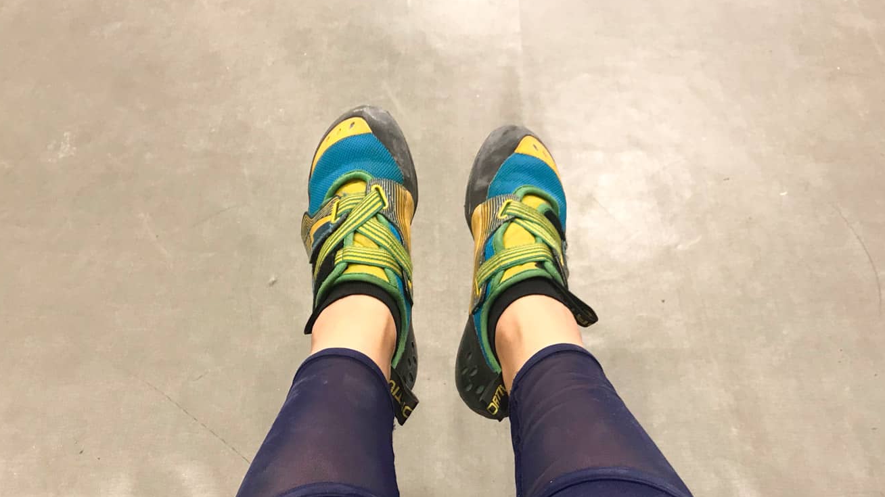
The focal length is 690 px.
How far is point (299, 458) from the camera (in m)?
0.332
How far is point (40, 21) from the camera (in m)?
0.582
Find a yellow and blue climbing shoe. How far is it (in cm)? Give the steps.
Pixel: (365, 228)
Edge pixels: (350, 111), (398, 420)
Apparent size = √((398 - 350)² + (420 - 111)²) = 313 px
True size ≈ 22.0 cm
Depth = focal length · true size / apparent size = 690 · 22.0 / 313 = 48.5 cm
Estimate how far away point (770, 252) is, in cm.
51.4
